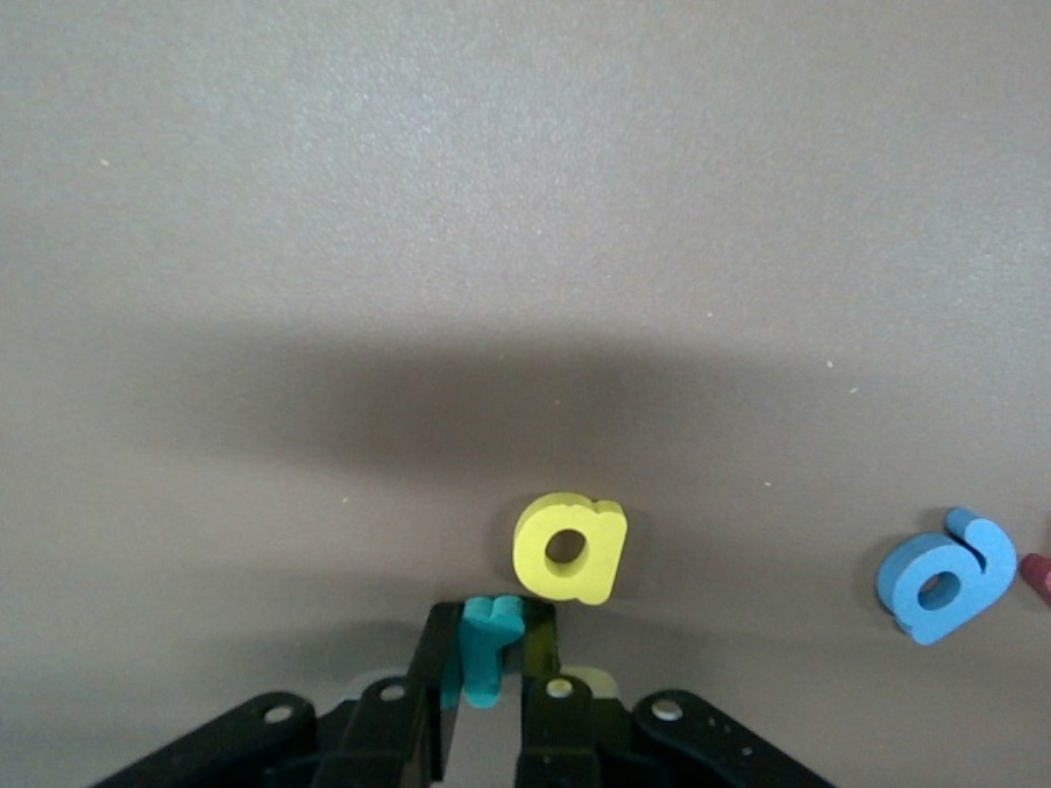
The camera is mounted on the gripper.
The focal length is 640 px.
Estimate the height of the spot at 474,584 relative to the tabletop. 0 millimeters
